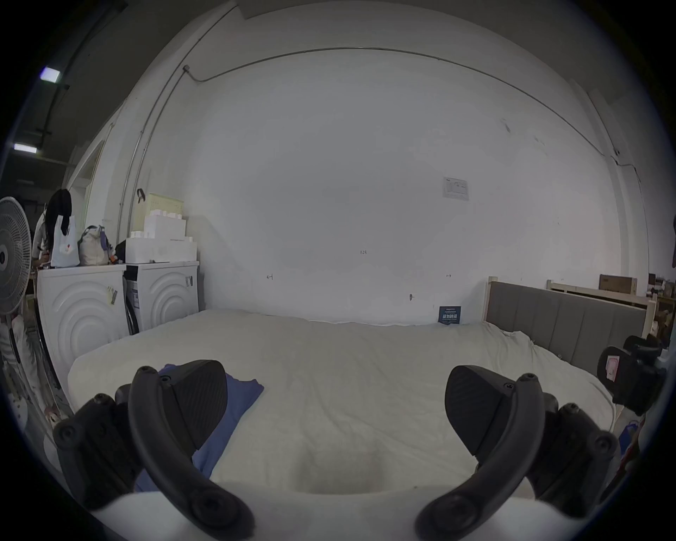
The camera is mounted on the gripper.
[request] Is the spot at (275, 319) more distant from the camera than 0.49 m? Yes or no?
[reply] Yes
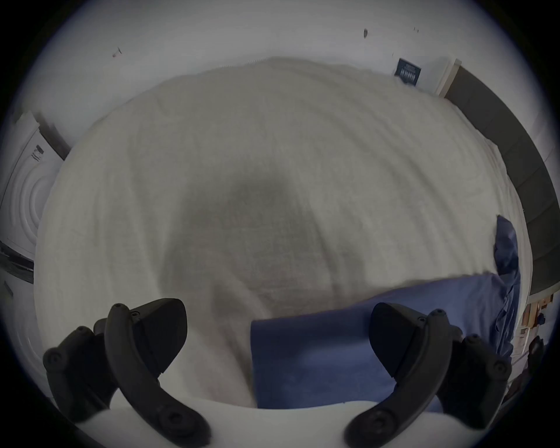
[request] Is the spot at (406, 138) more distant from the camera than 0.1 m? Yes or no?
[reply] Yes
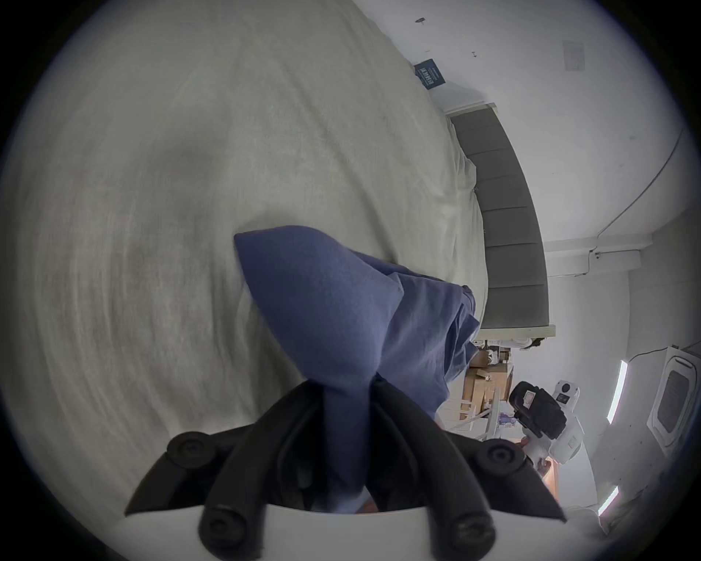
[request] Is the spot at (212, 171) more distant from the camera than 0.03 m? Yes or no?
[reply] Yes
